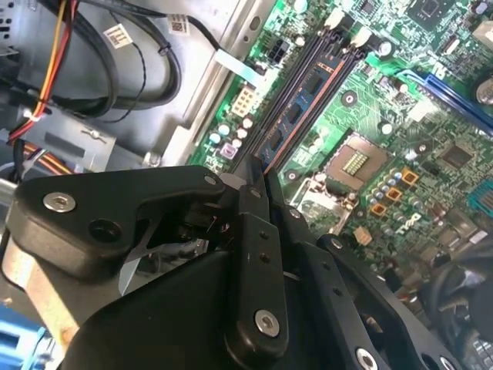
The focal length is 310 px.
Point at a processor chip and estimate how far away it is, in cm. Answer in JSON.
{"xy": [454, 156], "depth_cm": 24.2}
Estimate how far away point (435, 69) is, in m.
0.212
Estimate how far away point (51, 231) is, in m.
0.062
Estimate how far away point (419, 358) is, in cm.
7.4
